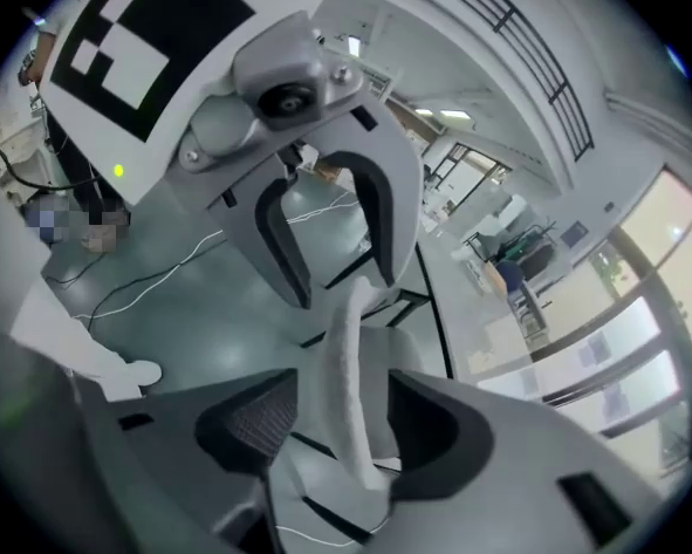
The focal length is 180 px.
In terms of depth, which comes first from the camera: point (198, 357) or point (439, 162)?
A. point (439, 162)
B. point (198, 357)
B.
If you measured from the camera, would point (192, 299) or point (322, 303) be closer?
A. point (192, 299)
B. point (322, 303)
A.
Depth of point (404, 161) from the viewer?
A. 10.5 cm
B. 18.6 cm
A.
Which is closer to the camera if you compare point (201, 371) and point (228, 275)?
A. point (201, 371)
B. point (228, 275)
A.
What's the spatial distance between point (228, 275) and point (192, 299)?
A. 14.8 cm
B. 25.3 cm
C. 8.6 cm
B.
